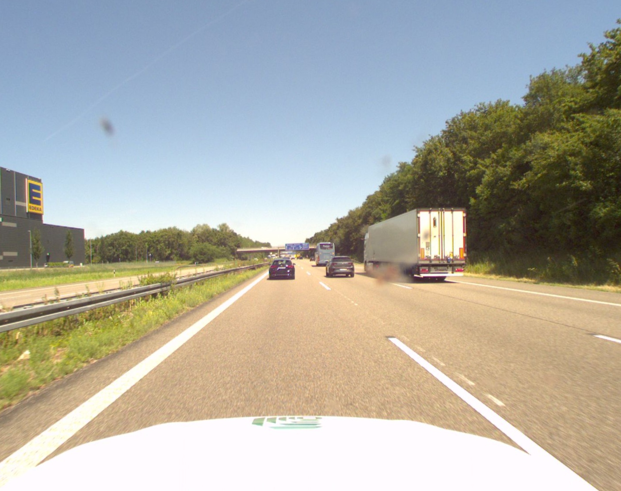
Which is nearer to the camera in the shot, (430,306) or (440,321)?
(440,321)

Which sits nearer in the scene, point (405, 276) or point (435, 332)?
point (435, 332)

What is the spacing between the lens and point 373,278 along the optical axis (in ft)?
97.9

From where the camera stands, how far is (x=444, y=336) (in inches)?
324

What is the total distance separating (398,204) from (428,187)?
535 inches

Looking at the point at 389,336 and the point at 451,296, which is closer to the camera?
the point at 389,336

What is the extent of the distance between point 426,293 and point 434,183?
32754 millimetres

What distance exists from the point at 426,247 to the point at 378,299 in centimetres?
1053

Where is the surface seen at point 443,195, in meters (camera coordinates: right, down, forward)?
(14.71, -5.48, 48.88)

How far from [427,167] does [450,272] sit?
2810 centimetres

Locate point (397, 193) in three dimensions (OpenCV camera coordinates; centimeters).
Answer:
(1313, -779, 6632)

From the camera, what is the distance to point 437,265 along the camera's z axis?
22668 millimetres

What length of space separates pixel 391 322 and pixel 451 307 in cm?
351

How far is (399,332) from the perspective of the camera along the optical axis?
28.2 feet

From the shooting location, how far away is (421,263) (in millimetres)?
22890

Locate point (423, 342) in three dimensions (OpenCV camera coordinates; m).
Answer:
(1.95, 1.66, 7.59)

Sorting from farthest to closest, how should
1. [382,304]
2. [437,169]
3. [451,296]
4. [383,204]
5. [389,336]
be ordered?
[383,204] > [437,169] > [451,296] > [382,304] > [389,336]

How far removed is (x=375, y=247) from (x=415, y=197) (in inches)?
990

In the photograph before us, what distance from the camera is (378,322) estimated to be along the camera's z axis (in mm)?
10115

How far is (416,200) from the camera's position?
5685cm

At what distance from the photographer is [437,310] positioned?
1196cm

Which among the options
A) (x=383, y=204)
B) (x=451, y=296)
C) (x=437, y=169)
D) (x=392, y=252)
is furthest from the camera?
(x=383, y=204)

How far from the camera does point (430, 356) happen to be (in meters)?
6.55
